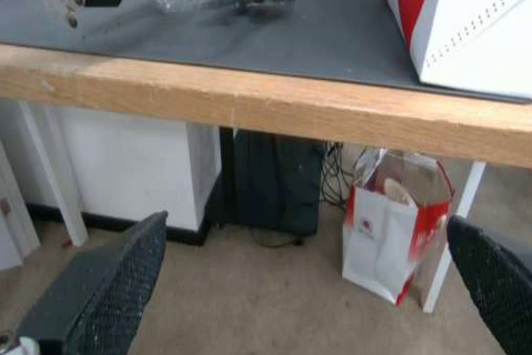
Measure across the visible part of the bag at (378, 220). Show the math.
Actual span ≈ 27.3 cm
Edge pixels: (346, 212), (434, 236)
Span in pixels = √((434 − 346)² + (236 − 212)²) = 91 px
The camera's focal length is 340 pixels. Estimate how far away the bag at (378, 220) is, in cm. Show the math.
Depth = focal length × actual span / span in pixels = 340 × 27.3 / 91 = 102.0 cm
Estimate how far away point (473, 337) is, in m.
1.081
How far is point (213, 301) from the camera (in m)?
1.129
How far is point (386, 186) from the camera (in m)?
1.080
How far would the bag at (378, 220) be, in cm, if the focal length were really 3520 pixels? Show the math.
Depth = focal length × actual span / span in pixels = 3520 × 27.3 / 91 = 1056.0 cm
